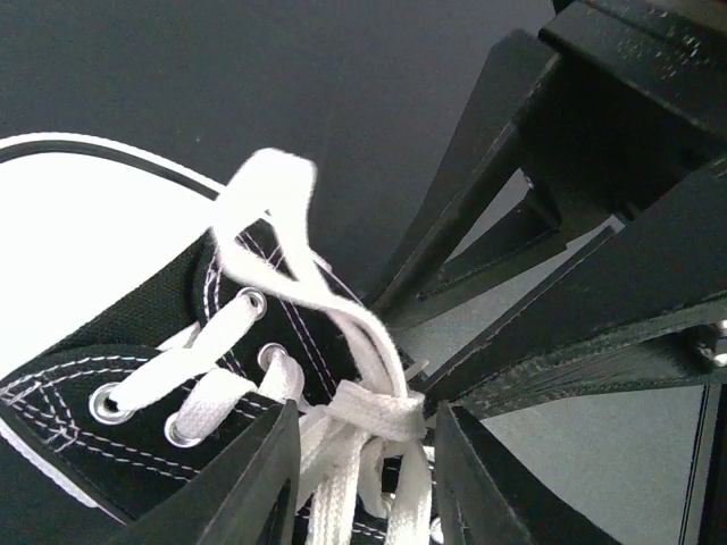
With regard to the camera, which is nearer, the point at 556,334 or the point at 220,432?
the point at 556,334

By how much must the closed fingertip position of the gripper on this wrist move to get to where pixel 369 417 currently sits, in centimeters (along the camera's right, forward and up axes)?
(0.1, 0.2, 0.2)

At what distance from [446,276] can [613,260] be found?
5.8 centimetres

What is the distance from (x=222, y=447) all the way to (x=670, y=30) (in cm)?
12.4

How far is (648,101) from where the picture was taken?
77 millimetres

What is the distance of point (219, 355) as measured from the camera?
11.0 cm

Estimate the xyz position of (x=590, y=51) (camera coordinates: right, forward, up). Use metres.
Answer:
(0.043, 0.085, 0.043)

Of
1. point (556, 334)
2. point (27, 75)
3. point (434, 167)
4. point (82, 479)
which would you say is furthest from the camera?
point (434, 167)

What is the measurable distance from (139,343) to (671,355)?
0.123 metres

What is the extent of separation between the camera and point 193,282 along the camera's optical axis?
0.115 m

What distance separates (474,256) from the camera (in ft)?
0.432

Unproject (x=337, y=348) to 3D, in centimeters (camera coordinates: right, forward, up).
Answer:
(-0.8, 13.3, -2.1)

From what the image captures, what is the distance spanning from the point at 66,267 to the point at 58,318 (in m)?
0.013

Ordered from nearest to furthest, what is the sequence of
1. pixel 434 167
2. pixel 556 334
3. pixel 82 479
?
1. pixel 556 334
2. pixel 82 479
3. pixel 434 167

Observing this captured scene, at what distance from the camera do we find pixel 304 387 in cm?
12.6

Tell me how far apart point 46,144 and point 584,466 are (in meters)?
0.217

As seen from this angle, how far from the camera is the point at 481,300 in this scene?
0.619ft

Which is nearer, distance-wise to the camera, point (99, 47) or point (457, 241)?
point (457, 241)

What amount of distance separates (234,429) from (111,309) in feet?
0.134

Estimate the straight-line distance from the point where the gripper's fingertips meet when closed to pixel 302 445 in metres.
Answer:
0.015

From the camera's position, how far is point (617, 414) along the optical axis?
0.196m

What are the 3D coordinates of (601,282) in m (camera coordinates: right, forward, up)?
(0.040, 0.075, -0.001)

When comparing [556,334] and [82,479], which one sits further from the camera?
[82,479]

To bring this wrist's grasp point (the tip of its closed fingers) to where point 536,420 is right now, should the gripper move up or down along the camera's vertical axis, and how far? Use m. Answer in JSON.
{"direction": "down", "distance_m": 0.026}

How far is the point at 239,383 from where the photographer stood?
10.3 centimetres

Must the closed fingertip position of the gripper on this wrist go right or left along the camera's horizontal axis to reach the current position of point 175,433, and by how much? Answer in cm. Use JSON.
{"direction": "left", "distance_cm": 4.4}

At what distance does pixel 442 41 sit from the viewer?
0.741 feet
